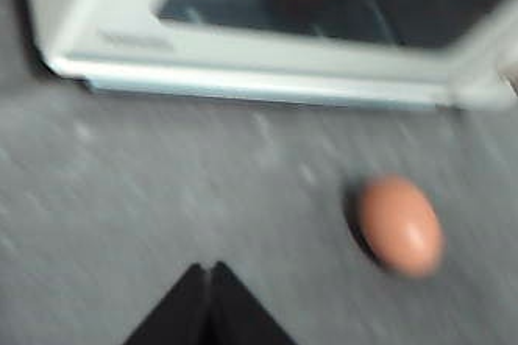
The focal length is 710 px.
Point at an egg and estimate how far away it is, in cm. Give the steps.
Pixel: (400, 225)
Endpoints: (376, 179), (424, 275)
Size in the image = sqrt((424 - 376)^2 + (275 - 179)^2) = 107 px
Real size: about 6.3 cm
Depth = focal length * real size / size in the image = 710 * 6.3 / 107 = 41.8 cm
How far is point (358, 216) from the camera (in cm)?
44.9
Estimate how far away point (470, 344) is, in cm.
42.9
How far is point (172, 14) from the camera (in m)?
0.358
